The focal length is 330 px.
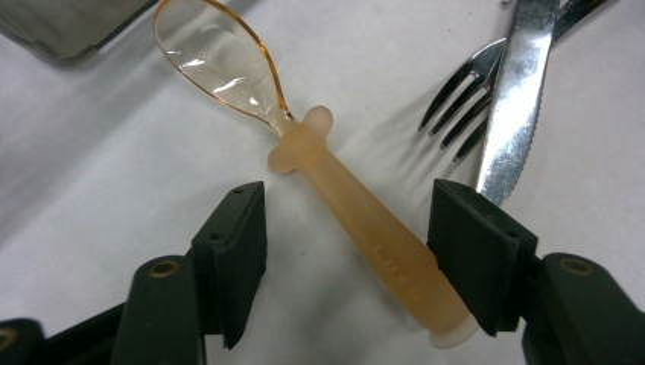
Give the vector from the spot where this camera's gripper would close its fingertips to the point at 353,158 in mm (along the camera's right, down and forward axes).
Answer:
(1, -16, 0)

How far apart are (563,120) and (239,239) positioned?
0.12m

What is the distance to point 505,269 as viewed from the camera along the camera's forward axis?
0.06 meters

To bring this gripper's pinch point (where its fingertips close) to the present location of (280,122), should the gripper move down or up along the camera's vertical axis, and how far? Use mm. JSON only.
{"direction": "up", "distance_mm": 27}

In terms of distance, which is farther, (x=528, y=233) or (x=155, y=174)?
(x=155, y=174)

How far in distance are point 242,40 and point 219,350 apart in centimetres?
10.0

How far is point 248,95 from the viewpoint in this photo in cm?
11.1

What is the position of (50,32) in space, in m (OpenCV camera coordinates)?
(-0.081, -0.045, 0.098)

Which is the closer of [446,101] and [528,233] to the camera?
[528,233]

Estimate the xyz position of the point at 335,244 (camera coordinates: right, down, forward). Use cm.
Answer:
(0.4, 2.0, 11.0)

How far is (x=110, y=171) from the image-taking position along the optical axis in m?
0.11

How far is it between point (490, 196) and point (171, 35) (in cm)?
12.4

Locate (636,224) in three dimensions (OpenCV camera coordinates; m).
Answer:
(0.114, 0.015, 0.119)

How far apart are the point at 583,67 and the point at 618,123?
25mm

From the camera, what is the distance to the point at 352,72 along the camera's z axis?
0.12m

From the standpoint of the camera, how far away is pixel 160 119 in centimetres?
11.0

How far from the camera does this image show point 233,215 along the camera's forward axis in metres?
0.07

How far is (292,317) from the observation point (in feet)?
0.35

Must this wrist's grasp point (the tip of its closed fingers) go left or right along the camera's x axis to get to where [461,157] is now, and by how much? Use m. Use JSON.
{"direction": "right", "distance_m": 0.040}

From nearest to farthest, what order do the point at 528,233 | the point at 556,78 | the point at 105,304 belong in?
1. the point at 528,233
2. the point at 105,304
3. the point at 556,78

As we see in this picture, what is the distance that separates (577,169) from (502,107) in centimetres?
3.7

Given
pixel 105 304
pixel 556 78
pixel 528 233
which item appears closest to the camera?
pixel 528 233

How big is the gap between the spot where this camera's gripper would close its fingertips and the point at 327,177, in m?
0.02

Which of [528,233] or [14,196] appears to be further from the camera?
[14,196]

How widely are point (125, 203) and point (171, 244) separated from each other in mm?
20

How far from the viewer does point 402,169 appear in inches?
4.52

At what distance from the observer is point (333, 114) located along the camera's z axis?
0.12 m
